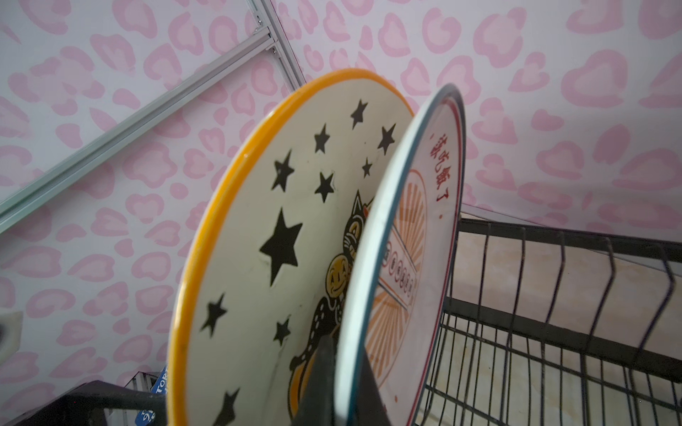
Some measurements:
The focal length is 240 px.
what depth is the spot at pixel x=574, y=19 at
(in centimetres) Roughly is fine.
26 cm.

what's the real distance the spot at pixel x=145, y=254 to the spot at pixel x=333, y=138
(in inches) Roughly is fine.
24 in.

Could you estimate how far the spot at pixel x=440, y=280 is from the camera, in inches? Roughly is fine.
7 in.

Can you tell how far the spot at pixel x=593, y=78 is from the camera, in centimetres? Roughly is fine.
28 cm.

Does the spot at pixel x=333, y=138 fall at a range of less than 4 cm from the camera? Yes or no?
No.

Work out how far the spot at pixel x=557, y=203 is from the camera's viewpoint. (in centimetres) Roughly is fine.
41 cm.

